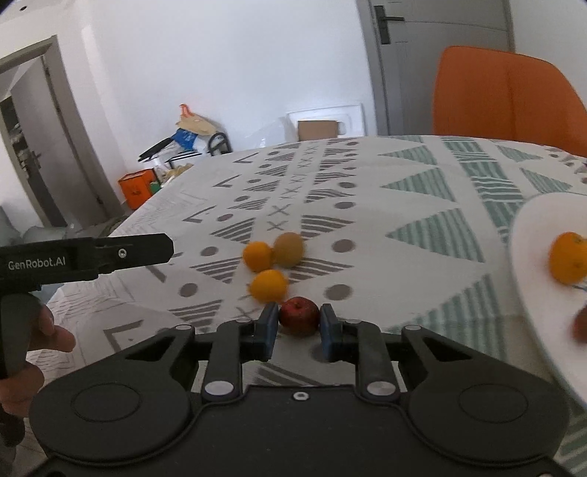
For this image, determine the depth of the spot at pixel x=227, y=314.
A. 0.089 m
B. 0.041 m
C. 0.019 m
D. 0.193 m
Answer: D
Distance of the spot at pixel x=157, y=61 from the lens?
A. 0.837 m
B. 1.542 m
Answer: B
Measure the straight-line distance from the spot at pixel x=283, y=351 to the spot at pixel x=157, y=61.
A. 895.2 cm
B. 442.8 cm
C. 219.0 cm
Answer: C
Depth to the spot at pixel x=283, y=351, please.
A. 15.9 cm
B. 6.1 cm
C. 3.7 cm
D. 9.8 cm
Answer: A
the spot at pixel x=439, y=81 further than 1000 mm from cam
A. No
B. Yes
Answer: A
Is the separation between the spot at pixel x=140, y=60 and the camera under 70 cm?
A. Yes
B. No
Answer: B
